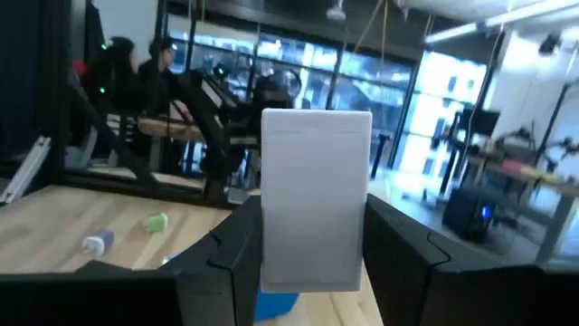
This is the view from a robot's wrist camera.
> Determine whether the small white rectangular block is wider than 2 centimetres. (yes/no)
yes
> How far away from the viewer does the small white rectangular block sit?
9.8 centimetres
> What is the maximum extent of the small white rectangular block?
6.3 centimetres
